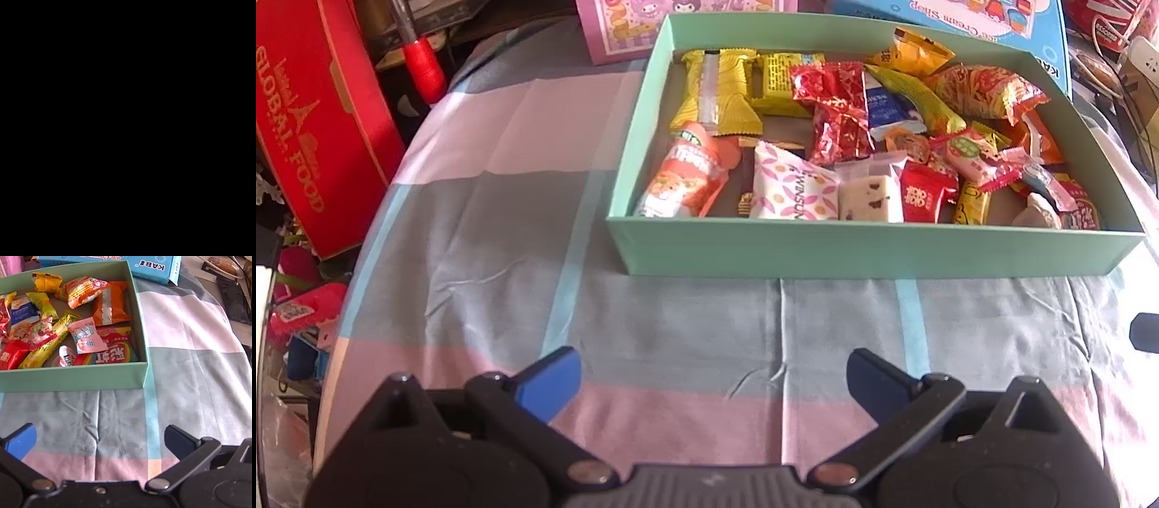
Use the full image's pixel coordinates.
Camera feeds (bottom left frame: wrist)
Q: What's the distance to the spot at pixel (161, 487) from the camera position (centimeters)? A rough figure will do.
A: The depth is 6cm.
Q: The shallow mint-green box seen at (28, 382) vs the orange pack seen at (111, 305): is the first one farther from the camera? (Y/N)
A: N
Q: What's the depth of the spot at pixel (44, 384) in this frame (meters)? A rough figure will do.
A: The camera is 0.23m from the spot at pixel (44, 384).
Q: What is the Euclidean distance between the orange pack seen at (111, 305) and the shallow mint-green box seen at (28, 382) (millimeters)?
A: They're about 174mm apart.
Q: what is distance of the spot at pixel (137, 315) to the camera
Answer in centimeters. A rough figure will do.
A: Looks like 26cm.
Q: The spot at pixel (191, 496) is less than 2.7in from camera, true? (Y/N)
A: Y
